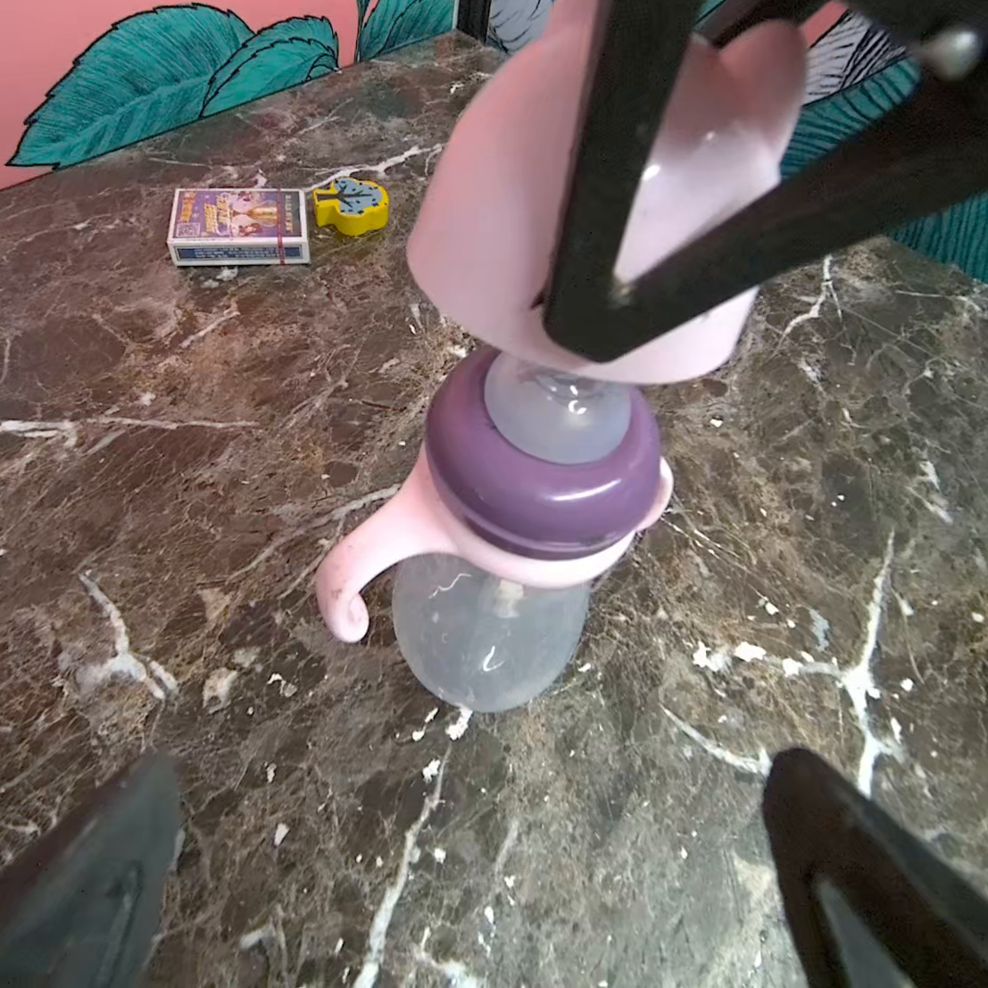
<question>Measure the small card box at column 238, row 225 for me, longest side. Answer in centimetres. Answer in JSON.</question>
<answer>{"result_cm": 8.9}</answer>
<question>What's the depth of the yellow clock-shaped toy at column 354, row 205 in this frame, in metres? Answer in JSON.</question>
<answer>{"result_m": 0.443}</answer>
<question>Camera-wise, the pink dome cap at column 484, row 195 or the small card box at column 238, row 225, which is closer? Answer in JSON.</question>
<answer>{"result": "pink dome cap"}</answer>
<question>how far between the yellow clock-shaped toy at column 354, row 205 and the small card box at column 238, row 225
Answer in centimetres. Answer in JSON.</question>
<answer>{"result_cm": 8.5}</answer>
